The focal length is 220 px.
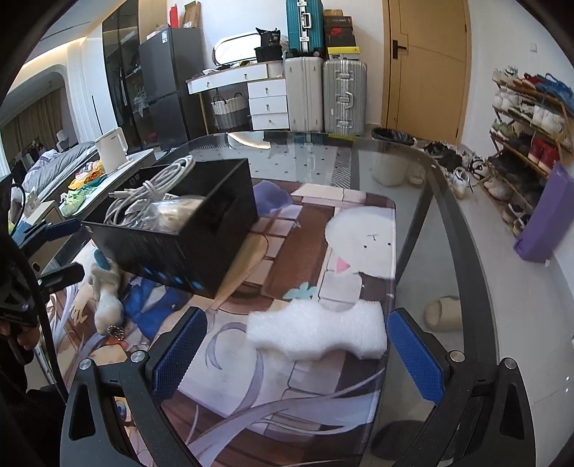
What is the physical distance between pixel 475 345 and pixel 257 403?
0.182 meters

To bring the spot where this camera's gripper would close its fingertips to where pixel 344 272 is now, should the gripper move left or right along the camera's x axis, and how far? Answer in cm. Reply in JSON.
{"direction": "right", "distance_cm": 4.0}

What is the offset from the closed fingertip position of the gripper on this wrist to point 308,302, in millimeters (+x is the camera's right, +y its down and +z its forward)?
(7, 2, 25)

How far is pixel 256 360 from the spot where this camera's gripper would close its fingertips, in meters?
0.052

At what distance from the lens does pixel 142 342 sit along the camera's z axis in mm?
143

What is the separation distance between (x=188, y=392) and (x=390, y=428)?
14.0 centimetres

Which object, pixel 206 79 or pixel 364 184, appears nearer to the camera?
pixel 364 184

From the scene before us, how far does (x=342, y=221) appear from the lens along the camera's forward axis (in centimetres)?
24.2

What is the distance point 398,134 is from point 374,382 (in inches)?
52.04

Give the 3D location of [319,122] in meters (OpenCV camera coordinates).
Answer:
(0.186, -1.061, 1.626)

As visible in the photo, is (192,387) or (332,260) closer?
(192,387)

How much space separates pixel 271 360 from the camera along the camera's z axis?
13.9cm

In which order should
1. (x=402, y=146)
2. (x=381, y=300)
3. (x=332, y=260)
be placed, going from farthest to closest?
(x=402, y=146), (x=332, y=260), (x=381, y=300)

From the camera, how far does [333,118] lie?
1.566 meters

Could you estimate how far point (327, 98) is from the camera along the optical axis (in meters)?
1.454

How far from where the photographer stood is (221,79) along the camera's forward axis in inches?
57.10

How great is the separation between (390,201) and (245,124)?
2072 mm

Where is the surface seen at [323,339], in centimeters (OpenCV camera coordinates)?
(1.7, 5.8, 13.2)

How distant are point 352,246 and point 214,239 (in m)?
0.130

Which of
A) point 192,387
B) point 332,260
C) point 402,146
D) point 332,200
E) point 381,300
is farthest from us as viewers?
point 402,146

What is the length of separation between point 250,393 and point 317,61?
1917mm

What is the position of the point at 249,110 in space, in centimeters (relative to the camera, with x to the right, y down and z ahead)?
(-43.0, -124.6, 166.4)

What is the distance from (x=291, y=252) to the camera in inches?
8.30

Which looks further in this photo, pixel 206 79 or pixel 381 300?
pixel 206 79

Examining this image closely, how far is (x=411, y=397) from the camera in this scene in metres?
0.111

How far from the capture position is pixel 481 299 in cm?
16.1

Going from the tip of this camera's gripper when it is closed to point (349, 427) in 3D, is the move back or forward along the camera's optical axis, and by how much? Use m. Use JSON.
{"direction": "back", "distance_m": 0.027}
